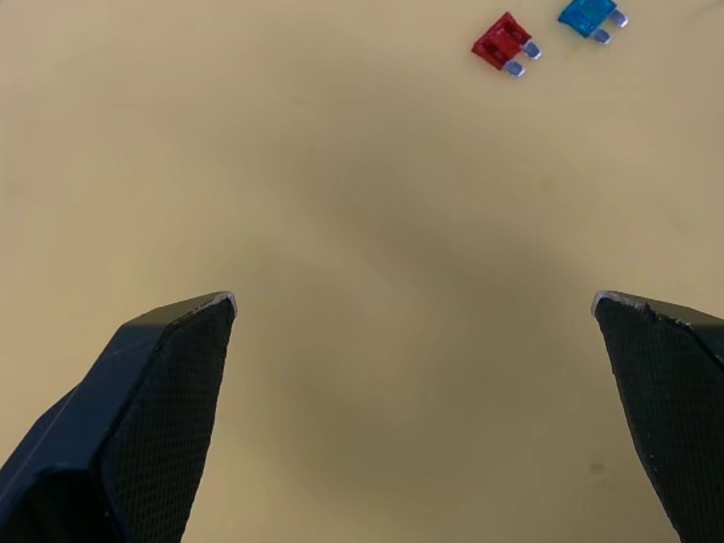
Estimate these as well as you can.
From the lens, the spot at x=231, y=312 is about 10.5 centimetres away.
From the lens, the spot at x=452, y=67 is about 18.0 centimetres away.
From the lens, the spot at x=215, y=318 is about 9.4 centimetres away.
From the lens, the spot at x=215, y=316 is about 9.4 centimetres away.
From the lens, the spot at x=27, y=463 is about 5.7 centimetres away.
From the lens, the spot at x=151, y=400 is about 6.6 centimetres away.
